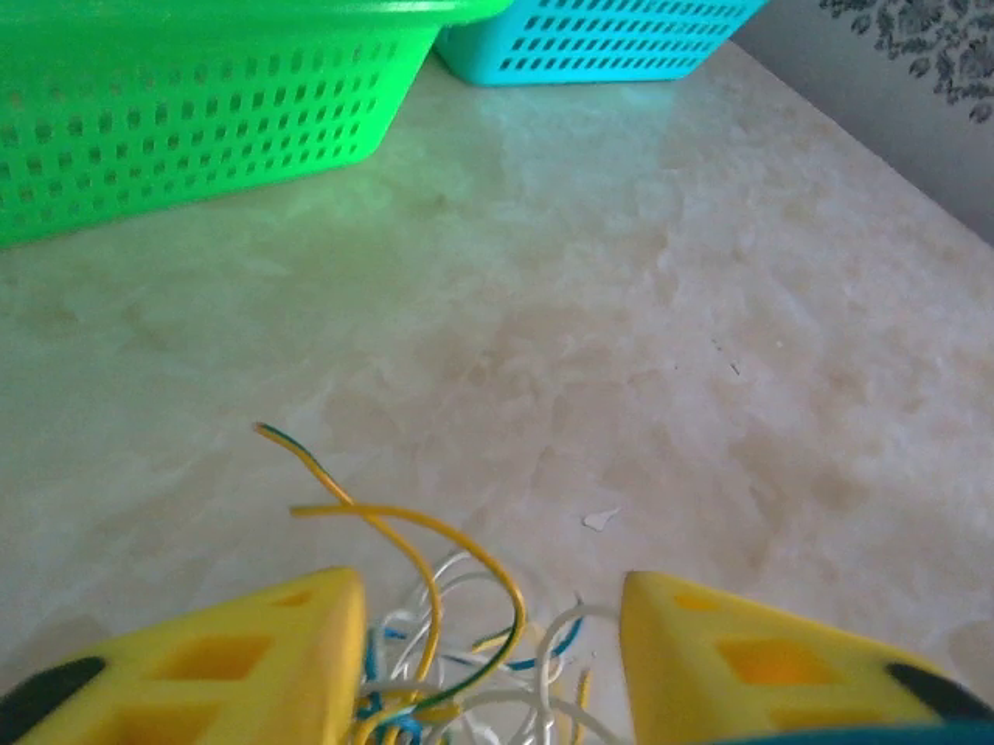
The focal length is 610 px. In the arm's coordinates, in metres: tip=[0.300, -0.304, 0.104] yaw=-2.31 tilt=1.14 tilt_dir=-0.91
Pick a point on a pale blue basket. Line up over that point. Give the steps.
Pale blue basket: pixel (544, 39)
Going straight down, the gripper lands at: (390, 683)
Offset right in the picture ≈ 0.040 m
Offset up in the picture ≈ 0.294 m
Picture right, in the arm's axes = (cos(yaw), sin(yaw)) = (cos(-2.31), sin(-2.31)) = (-0.674, -0.739)
Picture up, in the arm's axes = (-sin(yaw), cos(yaw)) = (0.739, -0.674)
Move = offset right · picture right + offset up · picture up = 0.040 · (-0.674, -0.739) + 0.294 · (0.739, -0.674) = (0.190, -0.228) m
Target = tip + move = (0.300, -0.304) + (0.190, -0.228) = (0.490, -0.532) m
Length of the move = √(0.190² + (-0.228)²) = 0.297 m
Lined up to begin with (within 0.02 m)? 0.297 ≥ 0.02, so no
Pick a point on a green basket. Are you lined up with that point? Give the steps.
Green basket: pixel (146, 107)
Going straight down, the gripper lands at: (390, 683)
Offset right in the picture ≈ -0.091 m
Offset up in the picture ≈ 0.128 m
Picture right, in the arm's axes = (cos(yaw), sin(yaw)) = (cos(-2.31), sin(-2.31)) = (-0.674, -0.739)
Picture up, in the arm's axes = (-sin(yaw), cos(yaw)) = (0.739, -0.674)
Move = offset right · picture right + offset up · picture up = -0.091 · (-0.674, -0.739) + 0.128 · (0.739, -0.674) = (0.156, -0.019) m
Target = tip + move = (0.300, -0.304) + (0.156, -0.019) = (0.456, -0.323) m
Length of the move = √(0.156² + (-0.019)²) = 0.157 m
Lined up (within 0.02 m)? 0.157 ≥ 0.02, so no
